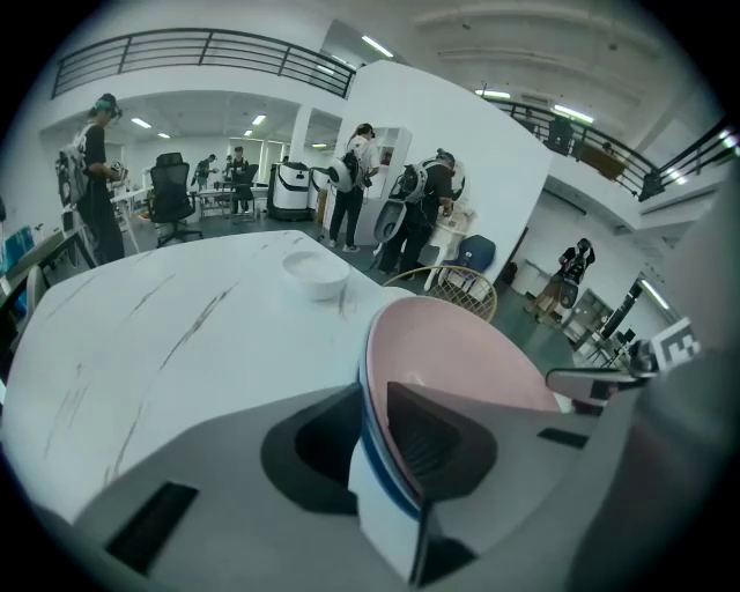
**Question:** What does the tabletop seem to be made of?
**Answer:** It looks like white marble or a marble-patterned surface with dark streaks.

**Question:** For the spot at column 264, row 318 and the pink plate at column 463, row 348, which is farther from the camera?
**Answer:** the spot at column 264, row 318

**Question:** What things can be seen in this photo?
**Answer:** There are gripper jaws, stacked dishes, a small white bowl, a table, office chairs, several people and an upper-level railing.

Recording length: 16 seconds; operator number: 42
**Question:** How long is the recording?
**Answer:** The recording is 16 seconds long.

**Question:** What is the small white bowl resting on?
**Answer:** On the white table

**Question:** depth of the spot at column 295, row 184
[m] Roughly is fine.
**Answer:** 2.5m

